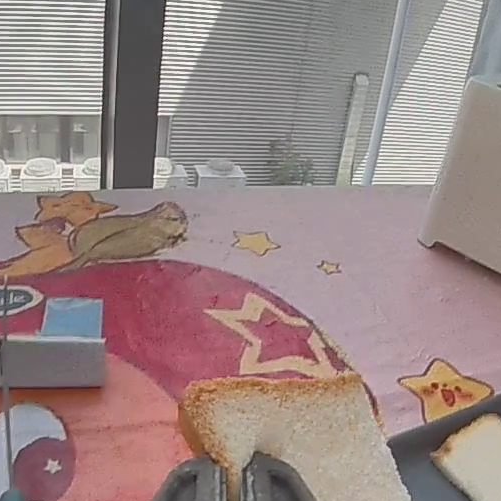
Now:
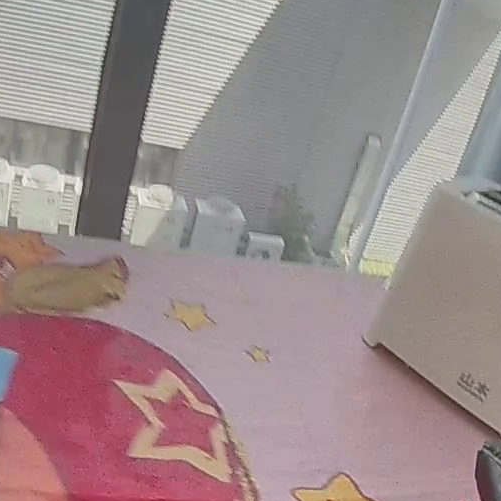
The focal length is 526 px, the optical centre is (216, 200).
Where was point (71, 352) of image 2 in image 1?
[154, 292]
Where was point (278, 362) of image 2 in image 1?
[350, 273]
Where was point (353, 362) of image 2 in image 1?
[417, 262]
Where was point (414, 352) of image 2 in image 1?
[472, 243]
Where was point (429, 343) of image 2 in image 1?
[486, 234]
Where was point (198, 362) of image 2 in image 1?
[277, 282]
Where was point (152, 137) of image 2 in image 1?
[158, 104]
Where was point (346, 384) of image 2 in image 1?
[417, 284]
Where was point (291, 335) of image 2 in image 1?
[354, 249]
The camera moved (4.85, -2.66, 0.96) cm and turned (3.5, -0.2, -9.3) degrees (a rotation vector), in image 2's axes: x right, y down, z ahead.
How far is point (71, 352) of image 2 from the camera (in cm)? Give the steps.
Match in image 1: (154, 292)
Lens distortion: too large to triangulate
Estimated depth ≈ 35.9 cm
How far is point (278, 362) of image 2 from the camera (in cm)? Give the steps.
Match in image 1: (350, 273)
Lens distortion: small
Without the rotation = (350, 273) rotated by (-3.5, 0.2, 9.3) degrees = (337, 327)
Parallax in x = 337 − 278 = 59 px
Pixels from centre = 337 − 216 = 121 px
Depth = (focal length × move right − pixels from centre × move ahead) ÷ parallax = (526 × 4.85 − 121 × 0.96) ÷ 59 = (2551.1 − 116.16) ÷ 59 = 2434.94 ÷ 59 = 41.3 cm
